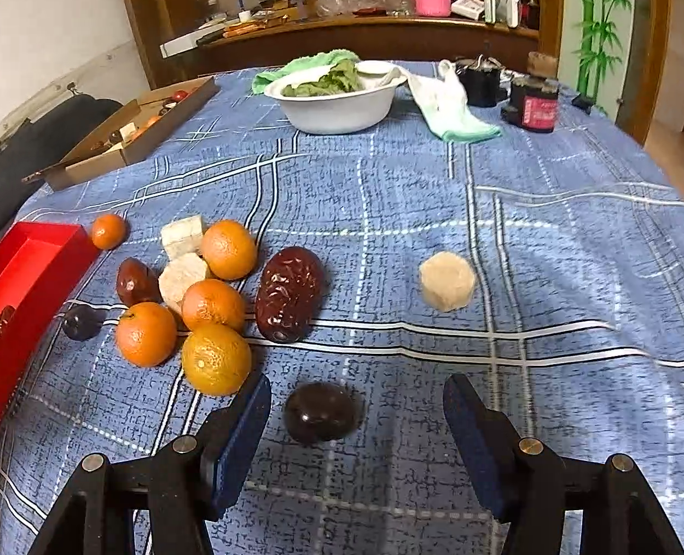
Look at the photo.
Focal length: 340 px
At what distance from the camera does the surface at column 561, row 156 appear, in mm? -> 256 mm
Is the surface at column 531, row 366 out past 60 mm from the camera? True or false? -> true
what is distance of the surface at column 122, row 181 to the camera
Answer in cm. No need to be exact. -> 34 cm
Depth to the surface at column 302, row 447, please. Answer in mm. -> 128 mm
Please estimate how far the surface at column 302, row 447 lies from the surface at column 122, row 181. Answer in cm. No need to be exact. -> 38 cm
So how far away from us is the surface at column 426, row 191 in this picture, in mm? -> 196 mm
